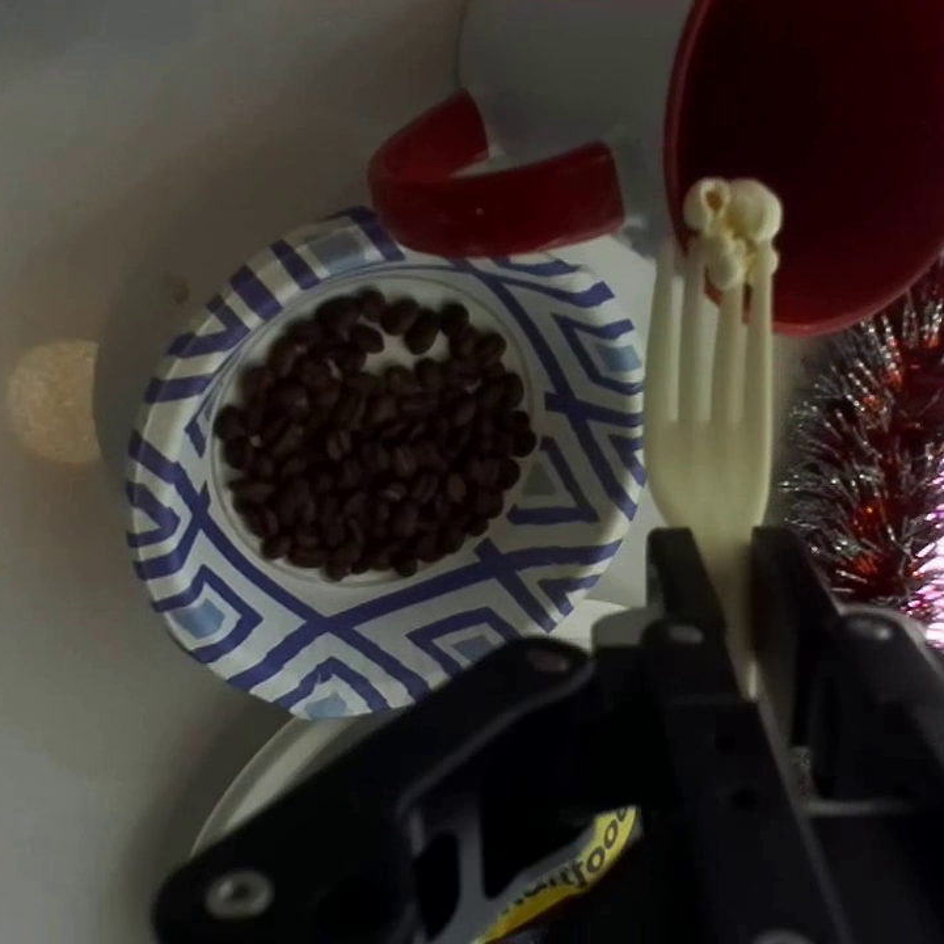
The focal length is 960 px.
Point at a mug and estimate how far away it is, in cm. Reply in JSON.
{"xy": [560, 64], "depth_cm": 20.0}
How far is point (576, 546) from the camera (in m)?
0.305
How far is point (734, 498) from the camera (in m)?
0.171
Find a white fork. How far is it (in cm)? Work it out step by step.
Pixel: (709, 454)
Endpoints: (645, 432), (774, 436)
Span in pixels = sqrt((774 - 645)^2 + (436 - 432)^2) = 129 px
Physical span ≈ 2.4 cm
Distance from the camera = focal length * physical span / span in pixels = 960 * 2.4 / 129 = 17.9 cm
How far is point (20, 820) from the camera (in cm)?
28.7
